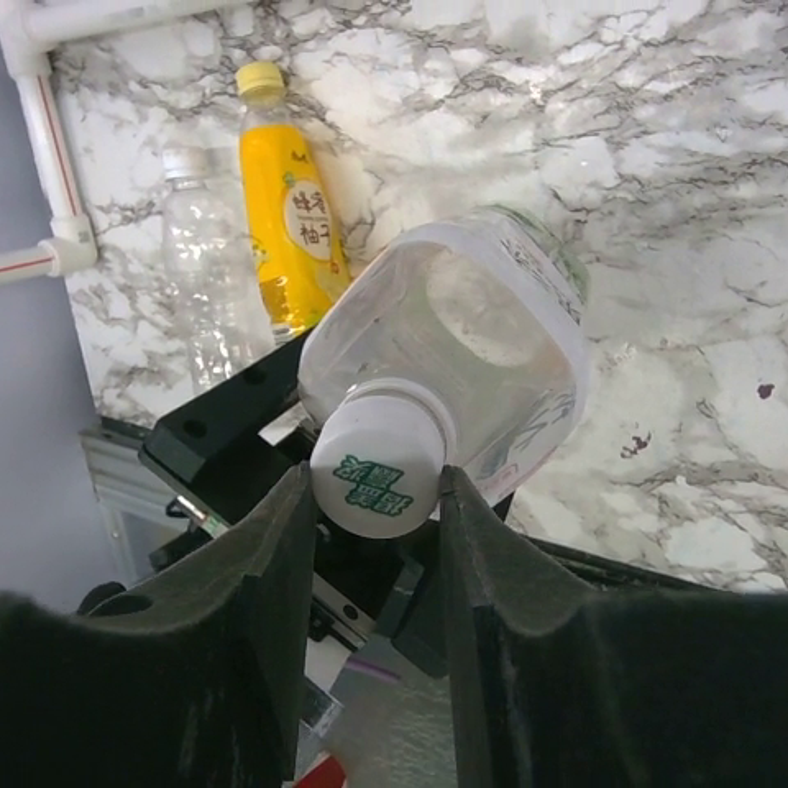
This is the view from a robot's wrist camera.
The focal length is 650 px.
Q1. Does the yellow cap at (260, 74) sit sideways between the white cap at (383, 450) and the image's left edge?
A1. Yes

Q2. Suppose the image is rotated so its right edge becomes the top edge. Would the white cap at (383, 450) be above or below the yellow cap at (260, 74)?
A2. Above

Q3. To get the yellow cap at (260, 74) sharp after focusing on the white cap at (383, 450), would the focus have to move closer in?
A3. No

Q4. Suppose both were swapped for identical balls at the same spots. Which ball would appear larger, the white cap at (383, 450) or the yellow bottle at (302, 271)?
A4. The white cap

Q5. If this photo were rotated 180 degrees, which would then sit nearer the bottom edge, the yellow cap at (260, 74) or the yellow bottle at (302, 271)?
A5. The yellow cap

